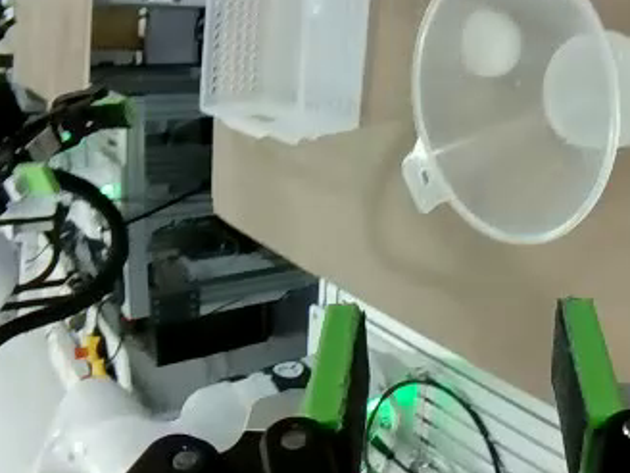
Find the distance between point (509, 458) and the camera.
74 centimetres.
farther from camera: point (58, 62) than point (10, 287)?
Yes.
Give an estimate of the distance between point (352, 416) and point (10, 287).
64 centimetres.
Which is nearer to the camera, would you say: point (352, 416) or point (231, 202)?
Point (352, 416).
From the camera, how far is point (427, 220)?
59 centimetres.
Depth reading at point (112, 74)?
211 centimetres.
